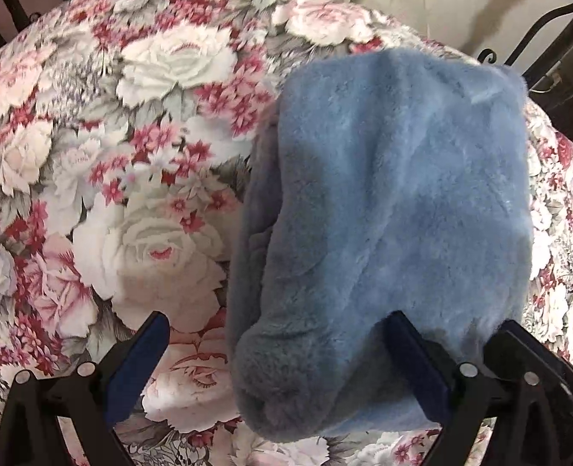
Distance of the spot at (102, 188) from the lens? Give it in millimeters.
Somewhere near 167 millimeters.
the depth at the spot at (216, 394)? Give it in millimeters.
The camera is 157 millimeters from the spot at (216, 394).
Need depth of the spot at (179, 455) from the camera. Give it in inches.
It's about 5.4 inches away.
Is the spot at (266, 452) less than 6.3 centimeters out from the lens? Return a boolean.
false
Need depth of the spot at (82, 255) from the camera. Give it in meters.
Its depth is about 0.158 meters.
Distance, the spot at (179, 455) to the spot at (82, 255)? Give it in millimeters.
My estimate is 180 millimeters.
